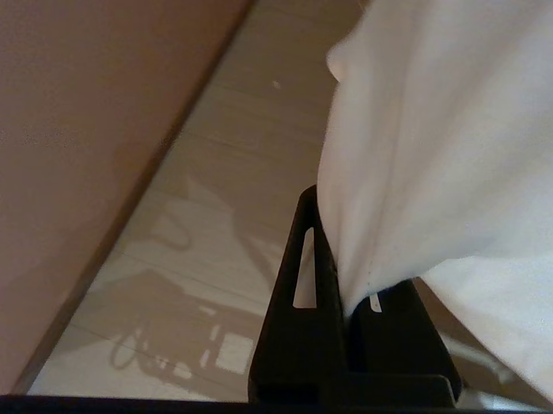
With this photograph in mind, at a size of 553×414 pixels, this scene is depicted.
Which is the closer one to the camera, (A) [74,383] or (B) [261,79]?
(A) [74,383]

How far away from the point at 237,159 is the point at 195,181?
0.420ft

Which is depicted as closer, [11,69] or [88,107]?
[11,69]

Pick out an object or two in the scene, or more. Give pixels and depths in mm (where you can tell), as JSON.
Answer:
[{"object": "pale plank floor", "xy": [230, 172], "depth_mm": 1038}, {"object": "duvet", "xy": [477, 144]}, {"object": "brown wall", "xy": [45, 144], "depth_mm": 706}]

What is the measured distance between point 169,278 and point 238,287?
6.80 inches

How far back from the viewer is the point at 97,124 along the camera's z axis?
2.671ft

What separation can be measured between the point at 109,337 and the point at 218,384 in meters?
0.281

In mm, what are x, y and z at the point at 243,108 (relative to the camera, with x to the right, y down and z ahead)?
(-93, -289, 1118)

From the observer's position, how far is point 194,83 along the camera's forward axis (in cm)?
111.8

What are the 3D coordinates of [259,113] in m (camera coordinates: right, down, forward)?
(-0.047, -0.274, 1.110)

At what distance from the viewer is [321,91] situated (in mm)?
1125

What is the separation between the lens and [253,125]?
1.095 metres

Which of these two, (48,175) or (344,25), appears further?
(344,25)

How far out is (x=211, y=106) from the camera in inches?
44.42

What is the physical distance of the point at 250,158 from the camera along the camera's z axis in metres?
1.052

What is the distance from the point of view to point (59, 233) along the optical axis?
2.657 feet

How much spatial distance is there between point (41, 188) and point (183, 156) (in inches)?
15.75

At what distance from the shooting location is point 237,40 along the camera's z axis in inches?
48.15
